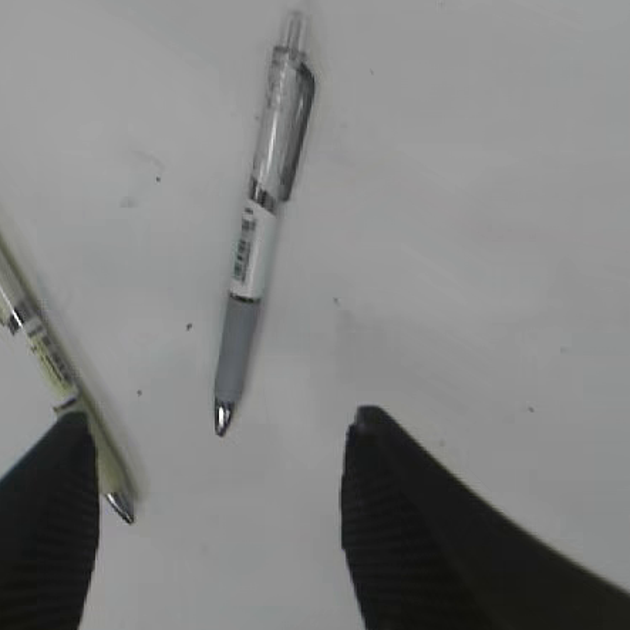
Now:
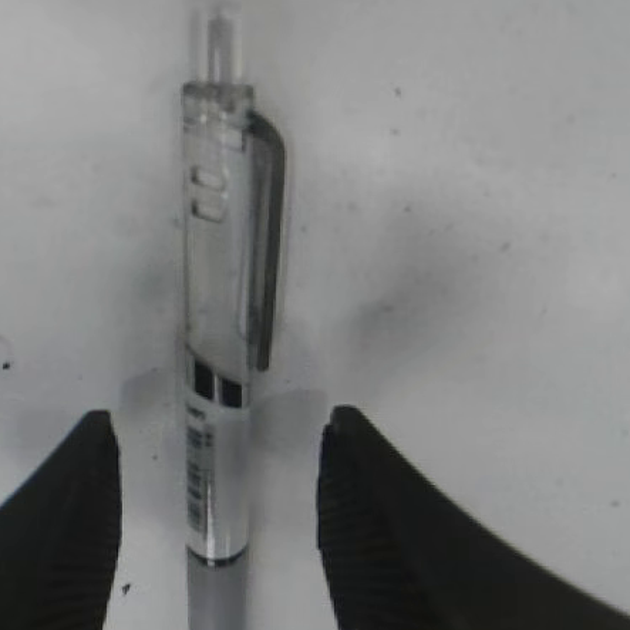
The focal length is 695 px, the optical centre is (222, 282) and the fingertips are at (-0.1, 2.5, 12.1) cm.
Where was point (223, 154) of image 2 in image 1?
[287, 80]
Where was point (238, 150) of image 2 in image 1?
[293, 79]
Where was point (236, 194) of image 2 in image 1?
[289, 100]
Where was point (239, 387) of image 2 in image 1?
[274, 202]
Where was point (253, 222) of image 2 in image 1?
[295, 119]
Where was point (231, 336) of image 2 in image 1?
[274, 174]
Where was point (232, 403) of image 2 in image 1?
[269, 209]
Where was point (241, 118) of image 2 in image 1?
[297, 65]
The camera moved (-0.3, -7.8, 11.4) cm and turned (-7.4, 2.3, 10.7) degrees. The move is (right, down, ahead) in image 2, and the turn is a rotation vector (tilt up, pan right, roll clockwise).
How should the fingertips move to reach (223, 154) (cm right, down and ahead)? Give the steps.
Match in image 1: (287, 80)
Lens distortion: small
With the camera's turn undone = (287, 80) rotated by (7.4, -2.3, -10.7) degrees = (213, -27)
Disparity in y = -27 − 154 = -181 px
Pixels from centre = -27 − 282 = -309 px
Depth = (focal length × move down − pixels from centre × move ahead) ÷ disparity = (695 × (-7.8) − (-309) × 11.4) ÷ (-181) = (-5421 − (-3522.6)) ÷ (-181) = -1898.4 ÷ (-181) = 10.5 cm
Right of the camera = (x − centre x) × depth ÷ focal length = (223 − 222) × 10.5 ÷ 695 = 0.0 cm
Down from the camera = (y − centre y) × depth ÷ focal length = (154 − 282) × 10.5 ÷ 695 = -1.9 cm
From the fingertips = (right, down, depth) − fingertips = (0.0, -1.9, 10.5) − (-0.1, 2.5, 12.1) = (0.1, -4.4, -1.6) cm
If I closed now, would that point be between the fingertips? no
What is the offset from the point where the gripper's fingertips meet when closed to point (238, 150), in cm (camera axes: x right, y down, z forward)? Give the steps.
Match in image 1: (293, 79)
Lens distortion: small
With the camera's turn undone = (293, 79) rotated by (7.4, -2.3, -10.7) degrees = (219, -29)
Disparity in y = -29 − 150 = -179 px
Pixels from centre = -29 − 282 = -311 px
Depth = (focal length × move down − pixels from centre × move ahead) ÷ disparity = (695 × (-7.8) − (-311) × 11.4) ÷ (-179) = (-5421 − (-3545.4)) ÷ (-179) = -1875.6 ÷ (-179) = 10.5 cm
Right of the camera = (x − centre x) × depth ÷ focal length = (238 − 222) × 10.5 ÷ 695 = 0.2 cm
Down from the camera = (y − centre y) × depth ÷ focal length = (150 − 282) × 10.5 ÷ 695 = -2.0 cm
From the fingertips = (right, down, depth) − fingertips = (0.2, -2.0, 10.5) − (-0.1, 2.5, 12.1) = (0.3, -4.5, -1.6) cm
If I closed now, would that point be between the fingertips? no
